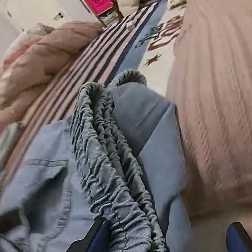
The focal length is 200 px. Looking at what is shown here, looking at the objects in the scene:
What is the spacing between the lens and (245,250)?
63mm

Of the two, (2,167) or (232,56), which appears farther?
(2,167)

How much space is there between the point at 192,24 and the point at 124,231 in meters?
0.242

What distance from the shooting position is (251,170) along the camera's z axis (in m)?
0.085

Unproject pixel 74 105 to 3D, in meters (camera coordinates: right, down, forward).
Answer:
(-0.130, -0.055, 0.500)

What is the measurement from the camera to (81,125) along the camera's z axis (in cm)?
13.6

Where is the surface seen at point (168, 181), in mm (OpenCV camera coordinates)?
(22, 29, 103)

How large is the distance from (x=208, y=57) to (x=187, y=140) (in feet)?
0.182

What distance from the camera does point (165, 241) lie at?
0.089 m

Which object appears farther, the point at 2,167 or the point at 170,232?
the point at 2,167

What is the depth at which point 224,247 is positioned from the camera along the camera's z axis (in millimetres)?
96

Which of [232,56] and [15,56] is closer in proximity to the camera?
[232,56]

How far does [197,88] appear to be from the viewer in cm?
11.1

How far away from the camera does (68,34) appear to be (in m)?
1.011

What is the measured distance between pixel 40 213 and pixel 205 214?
0.148 meters

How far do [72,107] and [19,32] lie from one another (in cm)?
374.4

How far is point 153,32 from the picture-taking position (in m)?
0.552
